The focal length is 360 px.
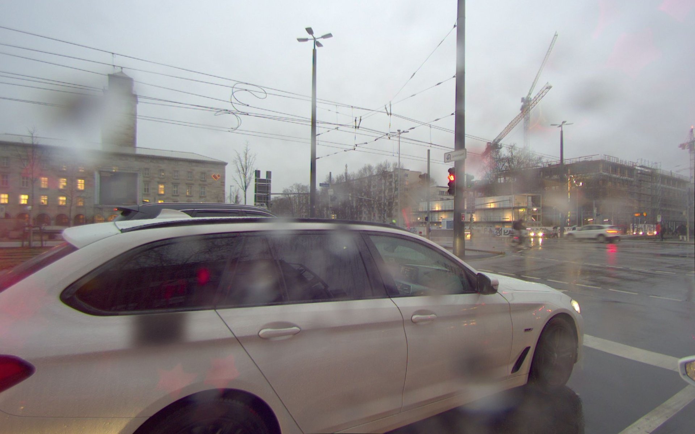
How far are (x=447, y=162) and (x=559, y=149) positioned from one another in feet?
132

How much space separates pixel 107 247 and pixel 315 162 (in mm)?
21828

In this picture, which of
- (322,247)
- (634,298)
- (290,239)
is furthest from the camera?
(634,298)

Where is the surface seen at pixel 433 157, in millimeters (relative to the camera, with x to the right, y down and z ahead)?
(3569, -2536, 15233)

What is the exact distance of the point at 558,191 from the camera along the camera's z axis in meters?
46.6

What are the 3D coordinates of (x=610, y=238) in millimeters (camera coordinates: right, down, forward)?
(22888, 1627, 31278)

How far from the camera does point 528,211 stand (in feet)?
245

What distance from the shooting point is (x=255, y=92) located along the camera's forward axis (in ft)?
5.64

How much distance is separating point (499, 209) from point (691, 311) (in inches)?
2997

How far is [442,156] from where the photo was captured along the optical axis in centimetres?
1508

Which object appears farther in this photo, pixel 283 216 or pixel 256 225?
pixel 283 216

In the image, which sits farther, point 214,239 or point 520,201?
point 520,201

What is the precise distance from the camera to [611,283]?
821 centimetres

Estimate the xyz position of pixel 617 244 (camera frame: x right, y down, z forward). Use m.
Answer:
(23.24, 2.10, 30.98)

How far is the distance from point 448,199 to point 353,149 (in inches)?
384

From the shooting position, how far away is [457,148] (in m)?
14.5

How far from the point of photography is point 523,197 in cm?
7689

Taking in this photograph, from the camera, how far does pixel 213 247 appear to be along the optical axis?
2049 mm

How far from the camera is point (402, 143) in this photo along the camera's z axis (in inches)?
590

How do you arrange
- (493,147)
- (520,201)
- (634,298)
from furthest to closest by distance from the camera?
(520,201), (493,147), (634,298)

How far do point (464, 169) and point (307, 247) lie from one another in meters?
13.3

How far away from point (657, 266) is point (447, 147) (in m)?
7.97
